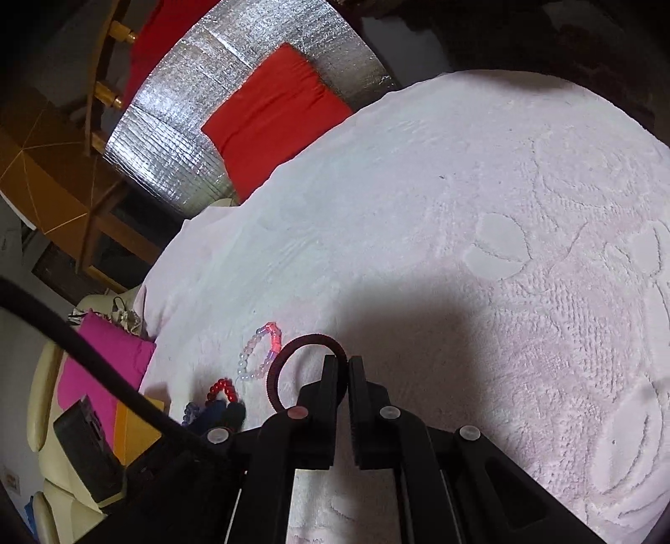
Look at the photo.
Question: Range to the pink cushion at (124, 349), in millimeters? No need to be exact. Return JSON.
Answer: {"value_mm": 521}

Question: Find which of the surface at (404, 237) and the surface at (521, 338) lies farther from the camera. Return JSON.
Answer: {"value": "surface at (404, 237)"}

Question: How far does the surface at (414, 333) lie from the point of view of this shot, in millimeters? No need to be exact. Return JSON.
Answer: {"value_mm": 143}

